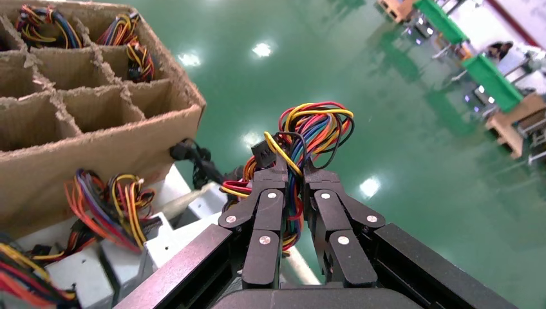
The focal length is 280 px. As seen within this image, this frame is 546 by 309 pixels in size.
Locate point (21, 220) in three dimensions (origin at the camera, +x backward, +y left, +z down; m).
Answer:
(-0.421, 0.384, 0.095)

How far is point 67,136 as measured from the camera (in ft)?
1.296

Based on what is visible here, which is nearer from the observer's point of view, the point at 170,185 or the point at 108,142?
the point at 108,142

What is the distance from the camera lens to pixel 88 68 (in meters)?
0.482

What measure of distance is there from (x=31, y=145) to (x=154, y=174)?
208 millimetres

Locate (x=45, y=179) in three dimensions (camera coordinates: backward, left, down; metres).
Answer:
(-0.373, 0.308, 0.030)

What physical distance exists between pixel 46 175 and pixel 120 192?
0.337 ft

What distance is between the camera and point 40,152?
13.11 inches

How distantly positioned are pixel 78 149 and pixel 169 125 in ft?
0.434

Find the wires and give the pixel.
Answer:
(315, 125)

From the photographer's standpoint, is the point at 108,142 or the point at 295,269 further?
the point at 295,269

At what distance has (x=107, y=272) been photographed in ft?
1.160

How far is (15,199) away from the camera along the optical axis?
1.209 ft

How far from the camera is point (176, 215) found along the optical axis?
483mm

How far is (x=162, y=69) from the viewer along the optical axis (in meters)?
0.525

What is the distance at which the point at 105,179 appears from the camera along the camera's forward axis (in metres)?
0.462

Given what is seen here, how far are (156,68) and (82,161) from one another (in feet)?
0.747
